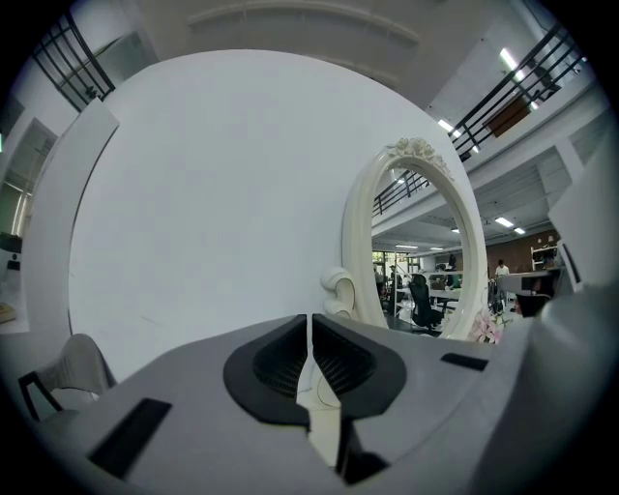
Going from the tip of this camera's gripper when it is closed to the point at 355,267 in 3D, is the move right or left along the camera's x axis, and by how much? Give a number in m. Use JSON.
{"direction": "right", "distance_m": 0.082}

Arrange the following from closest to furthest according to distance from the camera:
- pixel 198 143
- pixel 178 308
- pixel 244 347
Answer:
pixel 244 347
pixel 178 308
pixel 198 143

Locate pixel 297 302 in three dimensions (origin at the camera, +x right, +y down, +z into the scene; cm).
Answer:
(-2.1, 11.3, 28.0)

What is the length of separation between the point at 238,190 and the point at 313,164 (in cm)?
18.5

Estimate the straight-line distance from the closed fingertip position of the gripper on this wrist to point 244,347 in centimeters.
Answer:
6.2

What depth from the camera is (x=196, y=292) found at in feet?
0.818

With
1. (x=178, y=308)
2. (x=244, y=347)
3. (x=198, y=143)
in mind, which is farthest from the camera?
(x=198, y=143)

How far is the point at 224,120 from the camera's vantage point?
316mm

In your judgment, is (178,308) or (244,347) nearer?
(244,347)

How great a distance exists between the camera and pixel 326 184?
0.322 m

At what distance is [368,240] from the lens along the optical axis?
11.12 inches

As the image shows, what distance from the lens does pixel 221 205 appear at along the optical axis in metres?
0.280

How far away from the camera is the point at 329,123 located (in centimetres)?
36.1

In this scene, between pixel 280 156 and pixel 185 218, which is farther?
pixel 280 156

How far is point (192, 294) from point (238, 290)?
0.103 metres

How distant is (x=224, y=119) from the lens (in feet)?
1.038

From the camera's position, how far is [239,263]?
271 mm

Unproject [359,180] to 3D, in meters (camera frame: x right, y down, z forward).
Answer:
(0.119, -0.153, 0.315)

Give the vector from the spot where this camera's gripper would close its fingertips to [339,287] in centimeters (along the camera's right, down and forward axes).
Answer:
(5.1, 2.4, 15.0)

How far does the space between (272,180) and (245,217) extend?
0.102m

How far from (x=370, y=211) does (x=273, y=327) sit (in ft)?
0.952

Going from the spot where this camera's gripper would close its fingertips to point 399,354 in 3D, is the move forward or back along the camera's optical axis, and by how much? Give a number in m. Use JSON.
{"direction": "back", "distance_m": 0.057}

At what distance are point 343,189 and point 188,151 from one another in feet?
1.398

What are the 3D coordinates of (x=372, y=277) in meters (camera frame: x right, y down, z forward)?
(0.127, 0.064, 0.270)

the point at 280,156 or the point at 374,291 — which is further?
the point at 280,156

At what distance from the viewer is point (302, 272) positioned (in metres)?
0.289

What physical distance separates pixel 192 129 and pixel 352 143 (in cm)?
47.8
